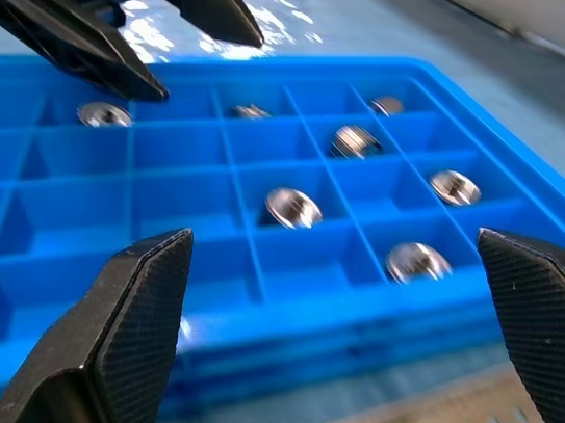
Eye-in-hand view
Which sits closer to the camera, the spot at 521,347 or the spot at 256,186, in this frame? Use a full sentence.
Between the spot at 521,347 and the spot at 256,186, the one closer to the camera is the spot at 521,347.
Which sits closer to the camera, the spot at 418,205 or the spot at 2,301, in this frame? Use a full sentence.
Between the spot at 418,205 and the spot at 2,301, the one closer to the camera is the spot at 2,301.
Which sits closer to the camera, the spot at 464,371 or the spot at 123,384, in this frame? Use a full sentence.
Between the spot at 464,371 and the spot at 123,384, the one closer to the camera is the spot at 123,384.
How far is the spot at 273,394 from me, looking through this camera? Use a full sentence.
The camera is separated from the spot at 273,394 by 17.1 cm.
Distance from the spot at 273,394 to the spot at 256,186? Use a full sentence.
The direct distance between the spot at 256,186 and the spot at 273,394 works out to 11.0 cm.
